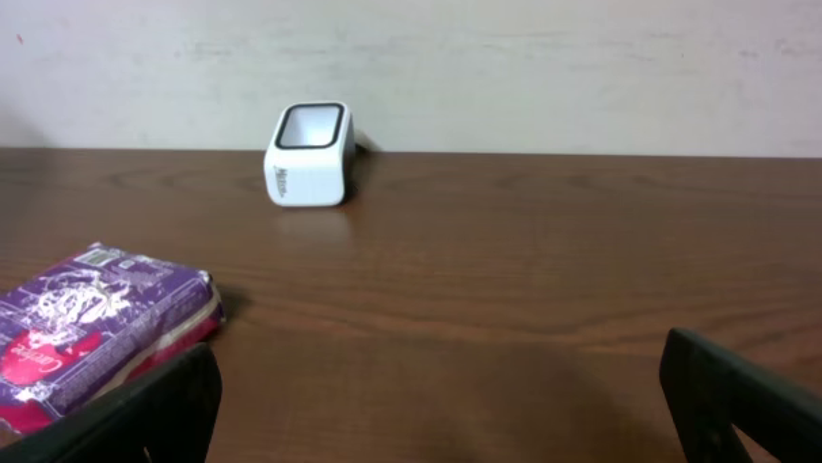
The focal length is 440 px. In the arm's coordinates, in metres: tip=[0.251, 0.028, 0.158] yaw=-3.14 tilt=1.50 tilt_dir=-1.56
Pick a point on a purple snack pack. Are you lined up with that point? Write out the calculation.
Purple snack pack: at (118, 307)
Spot straight below the gripper: below the picture
Offset right in the picture ≈ -0.207 m
Offset up in the picture ≈ 0.148 m
Picture right, in the arm's axes = (cos(yaw), sin(yaw)) = (cos(-3.14), sin(-3.14)) = (-1.000, -0.002)
Picture up, in the arm's axes = (-sin(yaw), cos(yaw)) = (0.002, -1.000)
Move = offset right × picture right + offset up × picture up = -0.207 × (-1.000, -0.002) + 0.148 × (0.002, -1.000) = (0.207, -0.148) m
New position = tip + move = (0.251, 0.028) + (0.207, -0.148) = (0.458, -0.120) m
Length of the move = √(0.207² + (-0.148)²) = 0.254 m
Lined up (within 0.02 m)? 0.254 ≥ 0.02, so no
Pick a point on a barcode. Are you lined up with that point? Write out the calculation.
Barcode: at (98, 257)
Spot straight below the gripper: below the picture
Offset right in the picture ≈ -0.262 m
Offset up in the picture ≈ 0.208 m
Picture right, in the arm's axes = (cos(yaw), sin(yaw)) = (cos(-3.14), sin(-3.14)) = (-1.000, -0.002)
Picture up, in the arm's axes = (-sin(yaw), cos(yaw)) = (0.002, -1.000)
Move = offset right × picture right + offset up × picture up = -0.262 × (-1.000, -0.002) + 0.208 × (0.002, -1.000) = (0.262, -0.207) m
New position = tip + move = (0.251, 0.028) + (0.262, -0.207) = (0.513, -0.179) m
Length of the move = √(0.262² + (-0.207)²) = 0.334 m
Lined up (within 0.02 m)? 0.334 ≥ 0.02, so no
